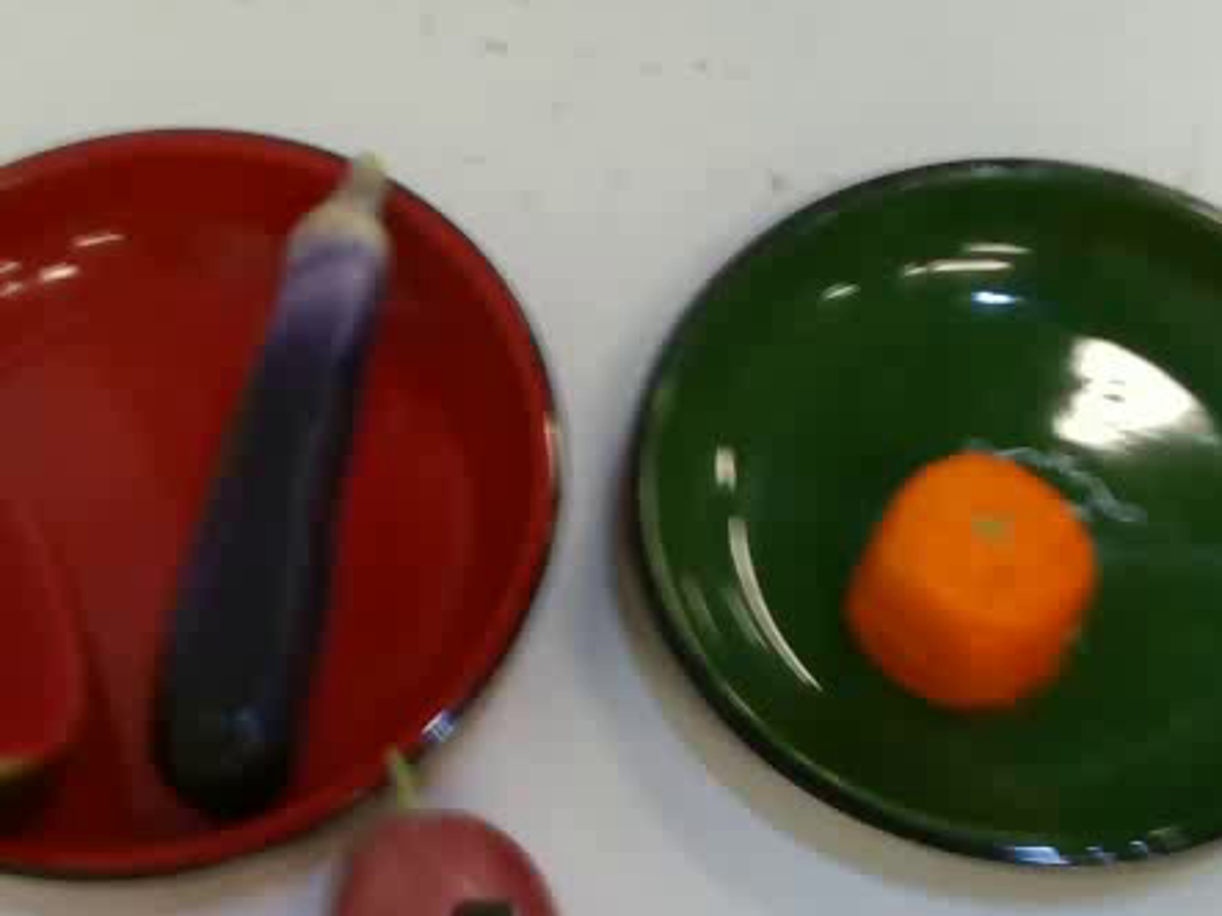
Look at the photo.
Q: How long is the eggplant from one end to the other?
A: 0.198 m
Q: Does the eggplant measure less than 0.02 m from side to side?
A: no
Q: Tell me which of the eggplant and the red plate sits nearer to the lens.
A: the eggplant
